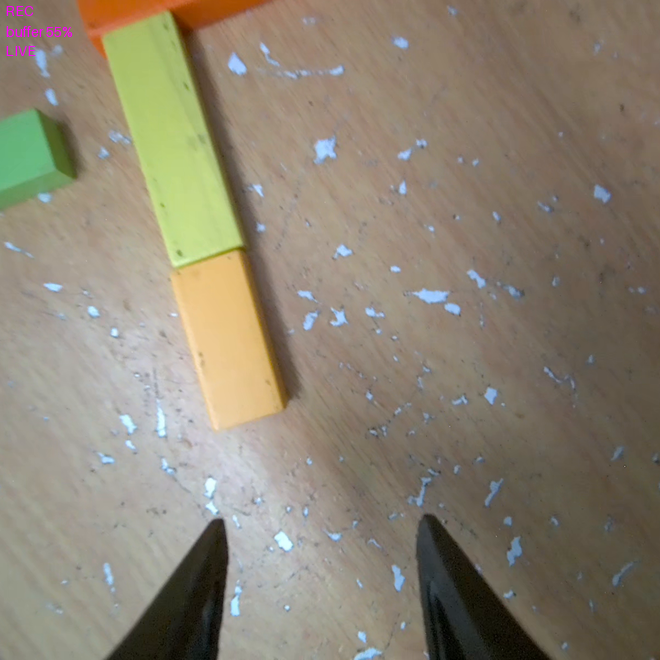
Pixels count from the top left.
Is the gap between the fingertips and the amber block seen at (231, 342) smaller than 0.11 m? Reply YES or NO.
YES.
